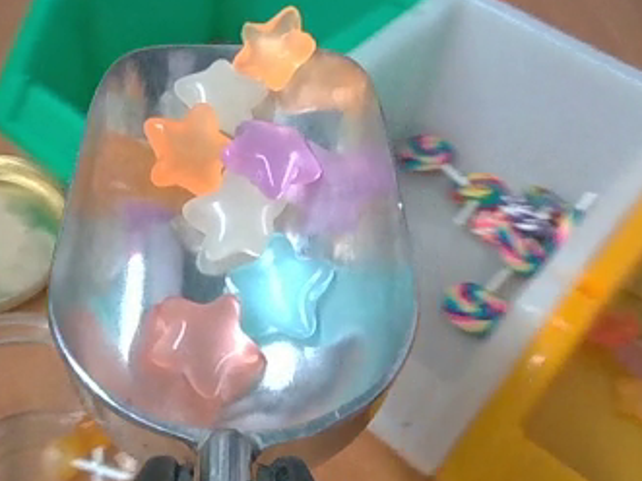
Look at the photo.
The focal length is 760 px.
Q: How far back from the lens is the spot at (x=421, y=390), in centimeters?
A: 25.7cm
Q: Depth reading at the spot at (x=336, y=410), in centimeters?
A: 10.4cm
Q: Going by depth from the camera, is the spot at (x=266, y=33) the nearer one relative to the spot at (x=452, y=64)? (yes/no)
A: yes
